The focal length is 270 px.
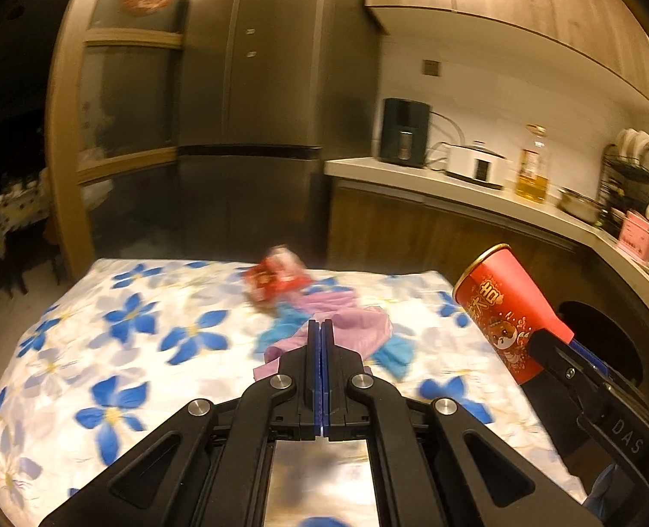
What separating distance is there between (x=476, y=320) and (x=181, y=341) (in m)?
0.32

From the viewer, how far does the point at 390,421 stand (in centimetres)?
6.1

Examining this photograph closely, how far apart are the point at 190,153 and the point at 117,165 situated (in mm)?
338

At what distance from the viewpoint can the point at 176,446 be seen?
50 millimetres

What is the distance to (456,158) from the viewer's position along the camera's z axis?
3.007ft

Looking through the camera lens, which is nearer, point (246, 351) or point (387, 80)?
point (246, 351)

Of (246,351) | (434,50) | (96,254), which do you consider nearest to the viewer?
(246,351)

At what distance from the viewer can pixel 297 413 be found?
0.228 feet

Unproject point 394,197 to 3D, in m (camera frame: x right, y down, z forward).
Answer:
(0.229, -0.216, 0.837)

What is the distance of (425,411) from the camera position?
0.228ft

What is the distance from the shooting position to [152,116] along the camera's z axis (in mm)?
927

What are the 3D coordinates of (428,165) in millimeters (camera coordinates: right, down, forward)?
(487, -459, 1117)

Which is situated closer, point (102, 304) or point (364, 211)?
point (102, 304)

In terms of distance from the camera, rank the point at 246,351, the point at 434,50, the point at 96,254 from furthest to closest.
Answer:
the point at 434,50, the point at 96,254, the point at 246,351

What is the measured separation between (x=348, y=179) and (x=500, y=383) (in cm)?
77.0

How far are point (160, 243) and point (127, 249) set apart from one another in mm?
202

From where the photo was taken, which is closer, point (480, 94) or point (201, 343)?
point (201, 343)

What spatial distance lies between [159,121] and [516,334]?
1.45 metres

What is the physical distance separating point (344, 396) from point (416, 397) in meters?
0.22

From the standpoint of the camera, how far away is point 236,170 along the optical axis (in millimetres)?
899

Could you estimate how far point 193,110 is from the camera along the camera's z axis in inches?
34.74

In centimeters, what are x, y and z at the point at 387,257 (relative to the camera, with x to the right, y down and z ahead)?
(22.3, -2.1, 93.0)

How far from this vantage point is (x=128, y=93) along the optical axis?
0.75 m
